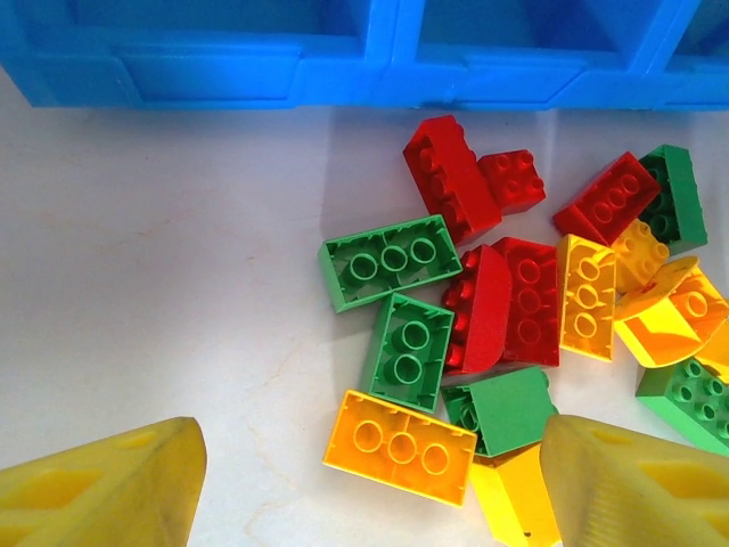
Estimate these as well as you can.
what depth is the loose legos @ (501, 296) at
a) 212 millimeters
b) 119 millimeters
Answer: a
Give me the range from the camera to the spot at pixel (518, 296).
a) 226 millimeters
b) 105 millimeters
Answer: a
closest to cam between the spot at pixel (594, 75) and the spot at pixel (608, 505)?
a) the spot at pixel (608, 505)
b) the spot at pixel (594, 75)
Answer: a
What's the spatial distance between the spot at pixel (594, 75) and the loose legos @ (501, 296)?
a) 296 millimeters
b) 63 millimeters
c) 137 millimeters
d) 29 millimeters
Answer: c
I want to know how far the spot at pixel (648, 328) is from the spot at pixel (581, 218).
a) 148 millimeters
b) 68 millimeters
c) 31 millimeters
Answer: b
the depth at the spot at pixel (648, 328)?
a) 232 millimeters
b) 145 millimeters
c) 370 millimeters
Answer: a
Estimate how far from the lens the spot at pixel (581, 218) is.
a) 249 millimeters
b) 144 millimeters
Answer: a
